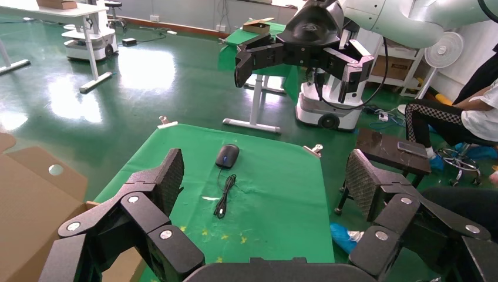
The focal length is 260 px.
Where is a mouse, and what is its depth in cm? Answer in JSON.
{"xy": [229, 152], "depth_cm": 81.8}
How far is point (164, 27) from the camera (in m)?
4.479
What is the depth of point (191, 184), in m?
0.712
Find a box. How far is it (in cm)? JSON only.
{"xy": [255, 26], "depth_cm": 204.7}
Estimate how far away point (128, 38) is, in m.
3.974
